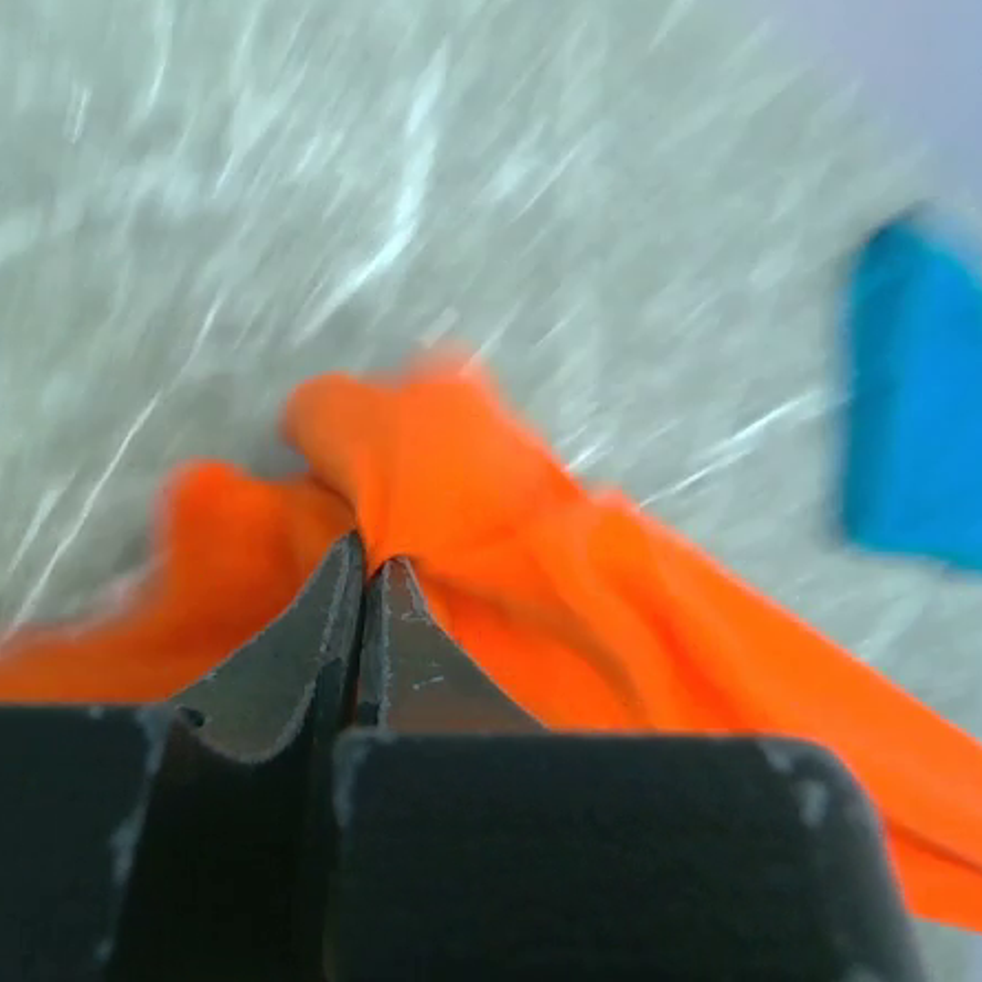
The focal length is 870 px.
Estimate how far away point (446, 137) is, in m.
0.419
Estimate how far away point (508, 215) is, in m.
0.439
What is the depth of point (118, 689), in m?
0.301
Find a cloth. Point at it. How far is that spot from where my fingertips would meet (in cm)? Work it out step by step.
Where the fingertips would meet: pixel (372, 563), depth: about 14.9 cm
Cloth: pixel (947, 371), depth: about 64.4 cm
Forward = object depth - fingertip depth = 64.4 - 14.9 = 49.5 cm
Right of the fingertips: about 41.2 cm
Down from the fingertips: about -8.4 cm
Distance = sqrt(forward^2 + right^2 + down^2) = sqrt(49.5^2 + 41.2^2 + (-8.4)^2) = 64.9 cm
